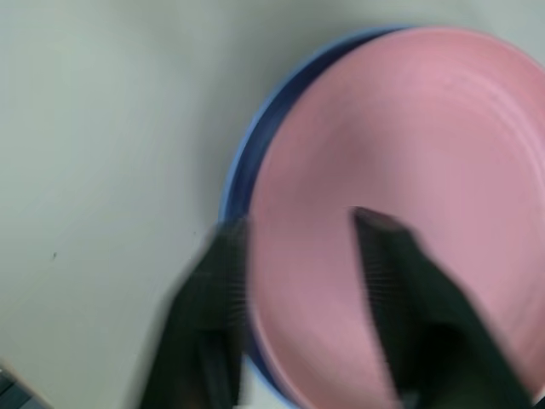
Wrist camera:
Question: please estimate depth for the surface at <137, 169>
Answer: 14.9 centimeters

Question: Where along the depth axis is the surface at <231, 247>, counting from the camera?
Answer: 7.9 centimeters

Question: Checking: how far is the surface at <95, 370> from my camera right now?
Answer: 14.3 centimeters

Question: The surface at <378, 66> — depth?
Answer: 15.8 centimeters

Question: Give me the depth of the surface at <295, 336>.
Answer: 14.7 centimeters

Question: Between the surface at <316, 182> and the surface at <189, 72>, what's the distance?
Answer: 7.8 centimeters

